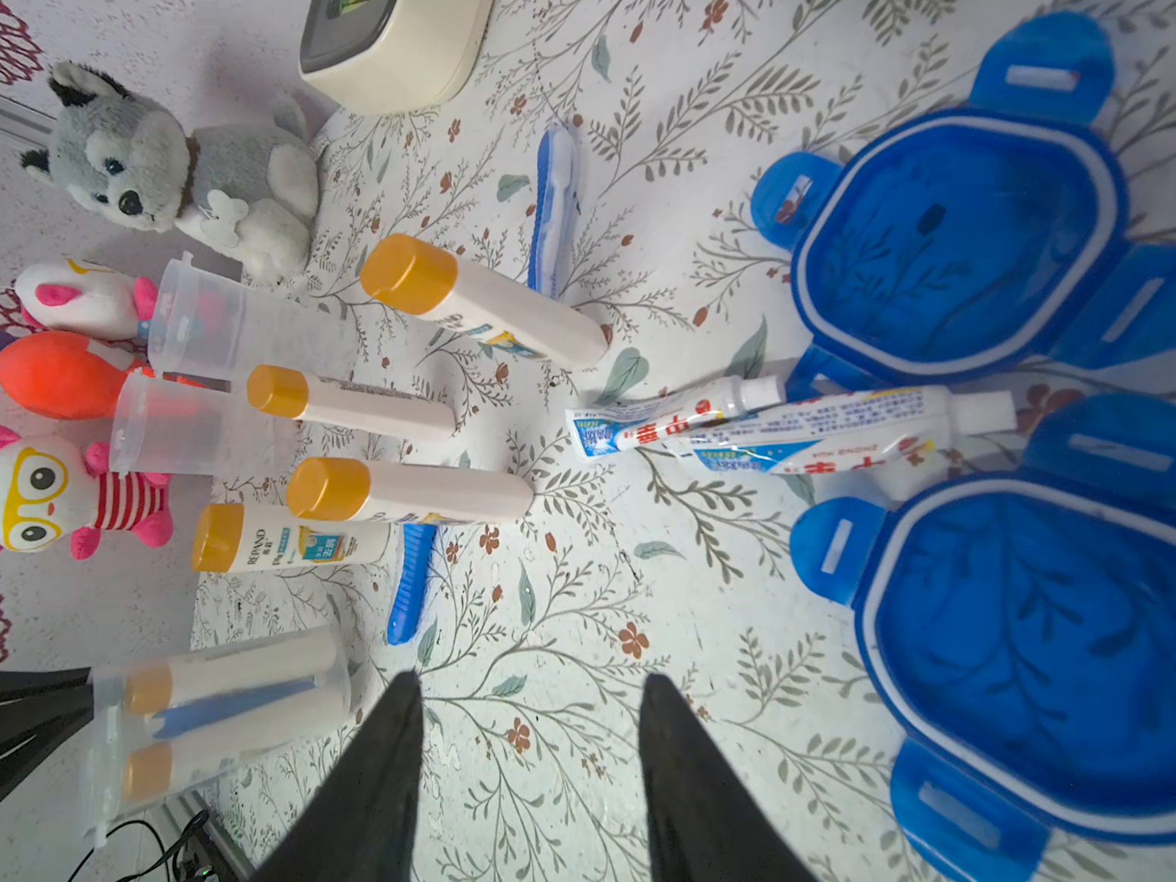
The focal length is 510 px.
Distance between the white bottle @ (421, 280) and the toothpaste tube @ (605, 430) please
around 4.1 in
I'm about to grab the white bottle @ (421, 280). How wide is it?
around 1.0 in
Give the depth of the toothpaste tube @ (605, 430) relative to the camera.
around 9.3 in
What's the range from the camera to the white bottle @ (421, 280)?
around 7.4 in
